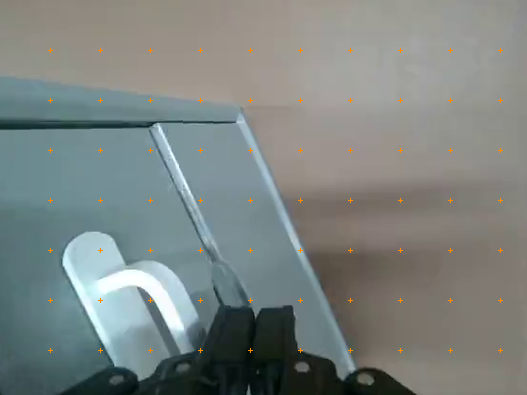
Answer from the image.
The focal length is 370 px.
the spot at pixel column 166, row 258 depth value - 0.21 m
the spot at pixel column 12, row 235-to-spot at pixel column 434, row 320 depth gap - 0.23 m
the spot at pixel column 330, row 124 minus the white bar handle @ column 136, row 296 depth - 0.20 m
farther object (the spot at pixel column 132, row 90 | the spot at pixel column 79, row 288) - the spot at pixel column 132, row 90
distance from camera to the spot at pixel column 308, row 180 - 0.39 m
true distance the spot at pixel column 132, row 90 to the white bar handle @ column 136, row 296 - 0.32 m
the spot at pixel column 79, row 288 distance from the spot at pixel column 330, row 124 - 0.28 m
